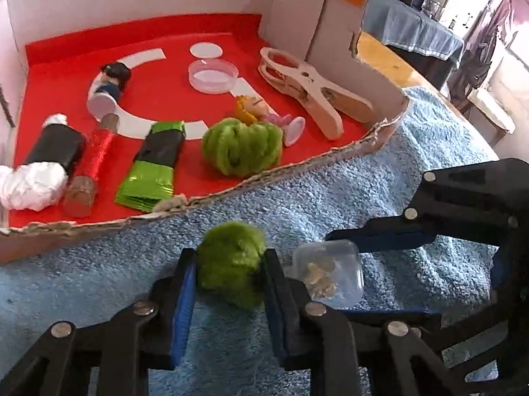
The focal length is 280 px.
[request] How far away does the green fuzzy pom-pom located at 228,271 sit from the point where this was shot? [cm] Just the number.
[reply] 10.5
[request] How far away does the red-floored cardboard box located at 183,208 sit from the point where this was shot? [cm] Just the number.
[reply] 10.0
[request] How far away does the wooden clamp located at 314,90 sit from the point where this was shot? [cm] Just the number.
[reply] 19.6
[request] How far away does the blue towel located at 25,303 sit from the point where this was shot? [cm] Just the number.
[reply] 9.8
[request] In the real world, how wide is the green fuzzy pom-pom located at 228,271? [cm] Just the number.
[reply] 2.6
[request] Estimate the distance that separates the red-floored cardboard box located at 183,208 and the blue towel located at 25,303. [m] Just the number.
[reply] 0.095
